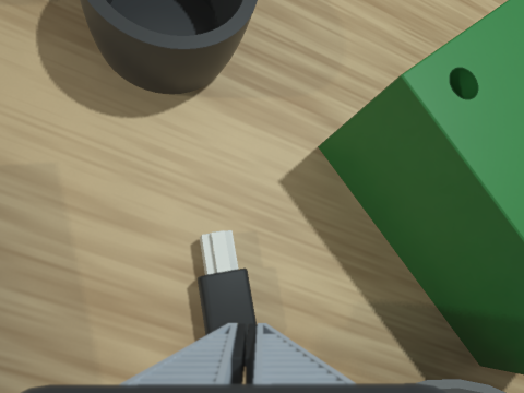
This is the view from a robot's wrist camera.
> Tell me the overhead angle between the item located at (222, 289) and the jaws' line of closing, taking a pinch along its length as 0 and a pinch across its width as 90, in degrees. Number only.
79
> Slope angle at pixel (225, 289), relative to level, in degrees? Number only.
0
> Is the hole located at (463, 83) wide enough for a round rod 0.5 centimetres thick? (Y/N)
Y
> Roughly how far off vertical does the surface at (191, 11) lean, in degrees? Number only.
90
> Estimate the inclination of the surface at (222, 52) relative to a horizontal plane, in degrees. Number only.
88
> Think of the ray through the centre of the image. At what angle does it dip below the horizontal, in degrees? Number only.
70
